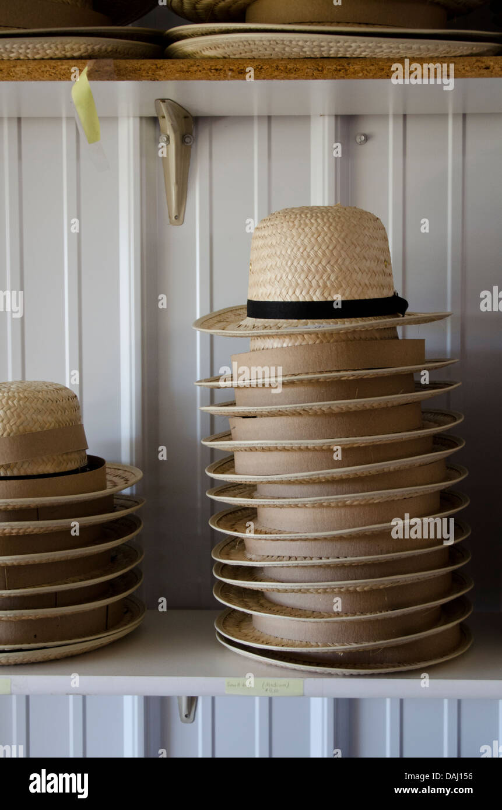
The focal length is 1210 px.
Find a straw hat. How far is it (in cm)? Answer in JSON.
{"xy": [273, 536], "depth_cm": 150.1}
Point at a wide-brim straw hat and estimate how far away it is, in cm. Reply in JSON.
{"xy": [344, 497], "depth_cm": 146.7}
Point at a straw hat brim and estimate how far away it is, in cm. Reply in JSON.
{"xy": [331, 374], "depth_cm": 145.9}
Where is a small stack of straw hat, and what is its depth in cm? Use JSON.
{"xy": [333, 461], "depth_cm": 148.3}
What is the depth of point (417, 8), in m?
1.59
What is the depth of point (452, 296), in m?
1.80
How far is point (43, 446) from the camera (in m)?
1.55
